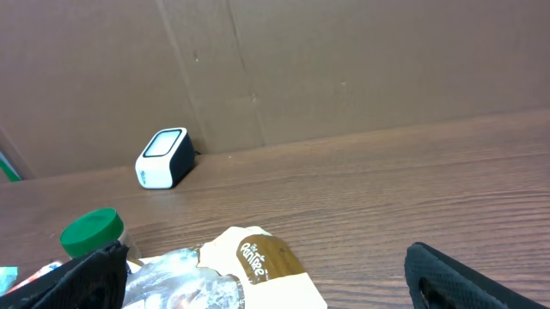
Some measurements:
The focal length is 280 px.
Left or right of the gripper: the brown packet? -> Pretty sure it's left.
Along the approach direction, how far must the gripper still advance to reach the brown packet (m)? No need to be exact. -> Roughly 0.16 meters ahead of the tips.
